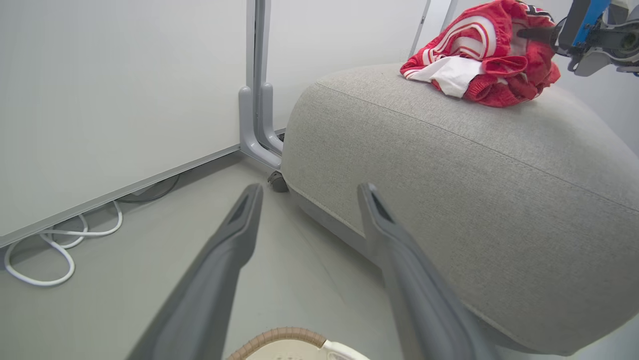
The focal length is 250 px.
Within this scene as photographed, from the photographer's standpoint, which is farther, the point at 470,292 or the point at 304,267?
the point at 304,267

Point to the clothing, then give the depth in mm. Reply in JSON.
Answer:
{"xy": [491, 55], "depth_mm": 346}

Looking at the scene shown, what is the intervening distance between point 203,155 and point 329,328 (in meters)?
0.499

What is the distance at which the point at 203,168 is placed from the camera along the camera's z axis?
0.721m

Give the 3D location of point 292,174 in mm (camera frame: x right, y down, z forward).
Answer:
(-57, 3, 511)

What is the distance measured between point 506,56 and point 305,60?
575mm

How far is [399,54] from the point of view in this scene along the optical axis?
49.93 inches

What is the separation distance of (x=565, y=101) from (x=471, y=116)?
0.333 metres

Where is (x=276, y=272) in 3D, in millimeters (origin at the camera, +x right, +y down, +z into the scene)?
(-89, 202, 492)

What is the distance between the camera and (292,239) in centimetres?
56.5

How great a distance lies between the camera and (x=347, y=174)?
412mm

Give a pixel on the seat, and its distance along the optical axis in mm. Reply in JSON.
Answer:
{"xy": [474, 190], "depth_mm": 298}

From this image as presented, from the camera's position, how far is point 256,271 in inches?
19.10

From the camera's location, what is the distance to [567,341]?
0.289m

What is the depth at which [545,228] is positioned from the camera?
0.262 meters

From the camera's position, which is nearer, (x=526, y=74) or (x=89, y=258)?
(x=526, y=74)

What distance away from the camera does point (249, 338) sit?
0.388 m

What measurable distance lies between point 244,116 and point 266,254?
38.0cm

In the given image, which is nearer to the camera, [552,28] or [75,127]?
[552,28]
